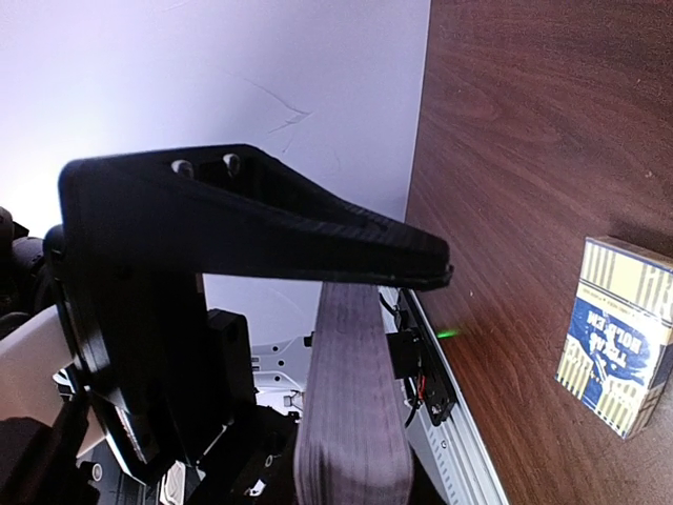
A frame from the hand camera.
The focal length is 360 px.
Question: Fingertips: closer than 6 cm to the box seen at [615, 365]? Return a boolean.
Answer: False

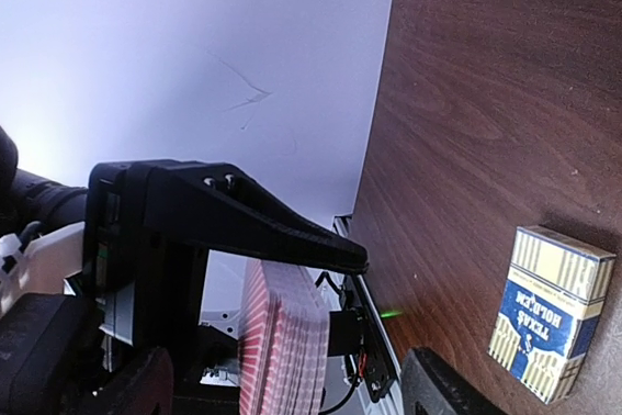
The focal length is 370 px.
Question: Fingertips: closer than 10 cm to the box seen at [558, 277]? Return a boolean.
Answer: False

